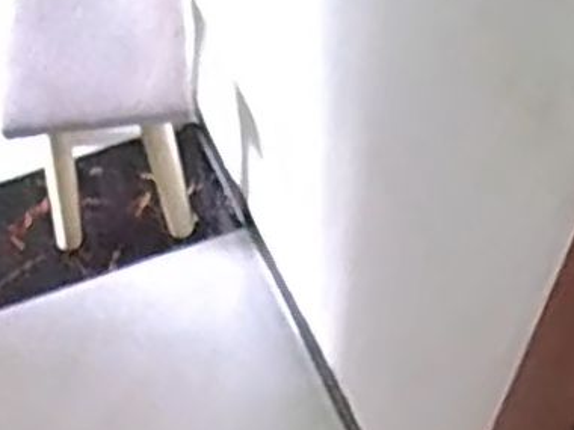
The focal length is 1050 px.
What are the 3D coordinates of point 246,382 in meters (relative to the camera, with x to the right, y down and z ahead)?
(-0.058, 0.243, 1.506)

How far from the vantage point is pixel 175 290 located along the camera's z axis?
1.607m

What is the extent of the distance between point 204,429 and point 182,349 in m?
0.134

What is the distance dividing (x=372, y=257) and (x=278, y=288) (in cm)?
31.4

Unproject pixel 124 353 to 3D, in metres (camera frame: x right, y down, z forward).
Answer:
(-0.248, 0.212, 1.568)

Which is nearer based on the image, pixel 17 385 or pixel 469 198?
pixel 469 198

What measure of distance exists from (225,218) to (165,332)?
0.276 m

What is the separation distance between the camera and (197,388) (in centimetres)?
152.2

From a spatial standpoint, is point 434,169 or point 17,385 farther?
point 17,385

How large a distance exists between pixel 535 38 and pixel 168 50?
559 millimetres

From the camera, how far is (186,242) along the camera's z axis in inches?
65.34

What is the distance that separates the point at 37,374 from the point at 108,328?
131mm

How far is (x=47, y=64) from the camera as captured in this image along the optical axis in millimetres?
1407

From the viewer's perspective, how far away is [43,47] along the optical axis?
142.7cm

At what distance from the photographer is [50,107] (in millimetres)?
1386

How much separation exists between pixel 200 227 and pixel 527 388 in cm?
95.1

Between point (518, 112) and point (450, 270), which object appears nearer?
point (518, 112)

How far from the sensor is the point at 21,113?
1.365 meters

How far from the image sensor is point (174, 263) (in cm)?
163.1

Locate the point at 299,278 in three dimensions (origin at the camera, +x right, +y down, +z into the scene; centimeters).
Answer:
(1.8, 9.4, 154.4)

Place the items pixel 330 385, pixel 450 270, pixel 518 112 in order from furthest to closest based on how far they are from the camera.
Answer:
pixel 330 385
pixel 450 270
pixel 518 112

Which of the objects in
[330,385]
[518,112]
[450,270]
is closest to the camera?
[518,112]

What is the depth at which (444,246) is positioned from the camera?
121.5cm
